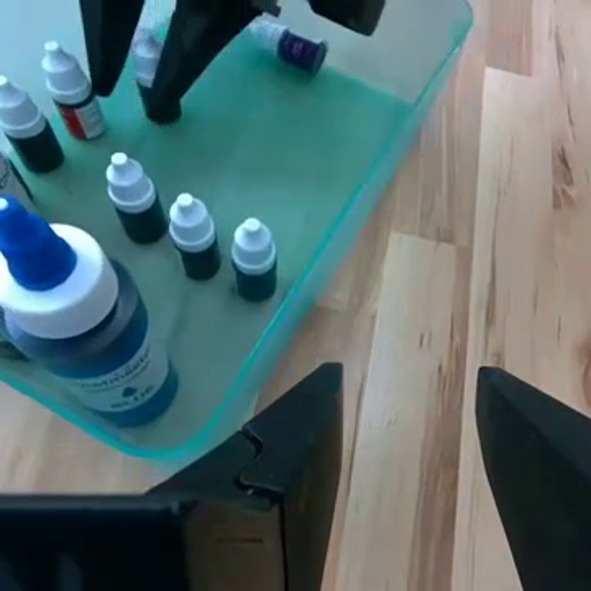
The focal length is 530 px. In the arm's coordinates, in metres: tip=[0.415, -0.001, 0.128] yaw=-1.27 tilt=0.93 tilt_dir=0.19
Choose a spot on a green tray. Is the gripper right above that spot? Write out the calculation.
Green tray: pixel (368, 181)
Where the gripper would land: (352, 514)
Gap right in the picture ≈ 0.003 m
Gap up in the picture ≈ 0.164 m
Picture right, in the arm's axes = (cos(yaw), sin(yaw)) = (cos(-1.27), sin(-1.27)) = (0.296, -0.955)
Picture up, in the arm's axes = (-sin(yaw), cos(yaw)) = (0.955, 0.296)
Move = gap right * picture right + gap up * picture up = 0.003 * (0.296, -0.955) + 0.164 * (0.955, 0.296) = (0.158, 0.046) m
Target = tip + move = (0.415, -0.001) + (0.158, 0.046) = (0.573, 0.045) m
Length of the move = sqrt(0.158^2 + 0.046^2) = 0.165 m
Lined up (within 0.02 m)? 0.165 >= 0.02, so no
